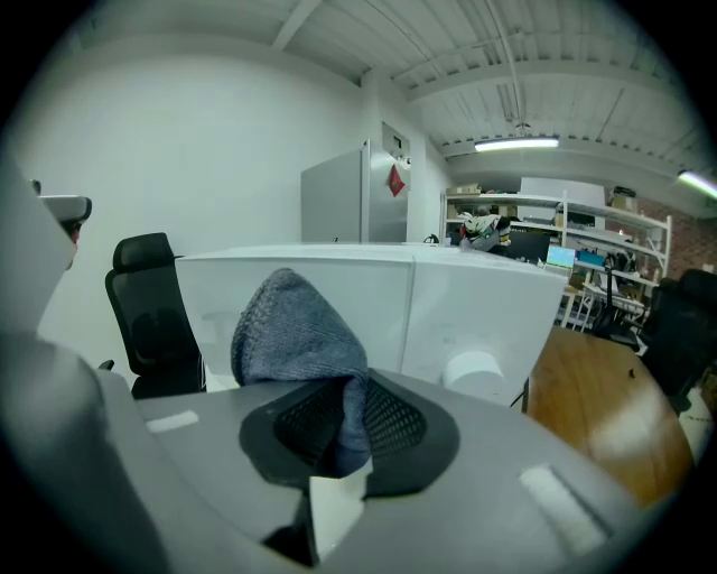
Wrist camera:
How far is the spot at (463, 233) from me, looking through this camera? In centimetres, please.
116.1 cm

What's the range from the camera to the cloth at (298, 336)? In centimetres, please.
9.3 cm

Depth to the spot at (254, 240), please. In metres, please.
0.982 m

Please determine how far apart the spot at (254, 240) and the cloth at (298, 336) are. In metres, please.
1.137 m

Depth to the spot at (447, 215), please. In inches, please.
107.9 in

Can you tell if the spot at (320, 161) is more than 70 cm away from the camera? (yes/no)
yes

